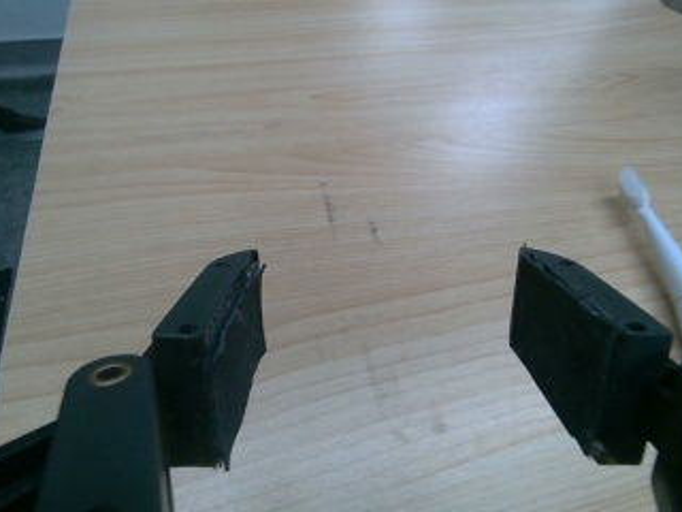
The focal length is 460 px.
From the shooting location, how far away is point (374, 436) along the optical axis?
0.181 meters

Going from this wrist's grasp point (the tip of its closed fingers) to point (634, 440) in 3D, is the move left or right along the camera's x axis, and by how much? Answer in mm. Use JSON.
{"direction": "right", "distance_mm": 37}

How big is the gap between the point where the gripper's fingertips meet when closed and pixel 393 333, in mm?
101

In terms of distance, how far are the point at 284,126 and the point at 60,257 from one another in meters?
0.146

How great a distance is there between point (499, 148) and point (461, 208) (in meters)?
0.063

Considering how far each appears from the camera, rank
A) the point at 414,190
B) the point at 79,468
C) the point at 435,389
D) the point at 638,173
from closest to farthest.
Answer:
the point at 79,468 < the point at 435,389 < the point at 414,190 < the point at 638,173

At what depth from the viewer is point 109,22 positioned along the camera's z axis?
35.4cm

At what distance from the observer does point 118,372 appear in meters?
0.068

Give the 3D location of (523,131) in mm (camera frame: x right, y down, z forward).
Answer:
(120, -82, 305)

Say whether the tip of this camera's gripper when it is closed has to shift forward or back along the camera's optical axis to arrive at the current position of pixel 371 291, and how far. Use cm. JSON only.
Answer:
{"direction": "forward", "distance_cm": 10.9}

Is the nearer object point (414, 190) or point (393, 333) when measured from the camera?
point (393, 333)

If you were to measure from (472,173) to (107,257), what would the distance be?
20.5cm

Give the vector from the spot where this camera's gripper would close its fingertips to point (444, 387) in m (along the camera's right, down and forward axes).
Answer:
(0.034, 0.048, 0.082)

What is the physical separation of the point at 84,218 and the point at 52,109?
4.00 inches

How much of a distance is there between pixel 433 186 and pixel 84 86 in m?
0.237

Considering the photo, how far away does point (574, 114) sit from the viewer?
1.047ft

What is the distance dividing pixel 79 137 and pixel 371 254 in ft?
0.618

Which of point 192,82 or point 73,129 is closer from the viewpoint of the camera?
point 73,129

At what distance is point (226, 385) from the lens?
0.253 ft

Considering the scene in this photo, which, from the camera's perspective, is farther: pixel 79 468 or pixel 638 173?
pixel 638 173

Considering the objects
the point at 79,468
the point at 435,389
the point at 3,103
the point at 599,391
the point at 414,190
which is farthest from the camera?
the point at 3,103

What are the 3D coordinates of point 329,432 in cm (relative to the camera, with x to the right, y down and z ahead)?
(-0.5, 6.9, 18.2)

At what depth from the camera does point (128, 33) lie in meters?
0.346

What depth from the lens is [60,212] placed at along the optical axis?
23.9 cm

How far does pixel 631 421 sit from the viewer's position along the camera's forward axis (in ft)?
0.237

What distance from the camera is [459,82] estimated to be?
1.096ft

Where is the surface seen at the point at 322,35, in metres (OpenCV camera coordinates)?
(-0.014, -0.172, 0.360)
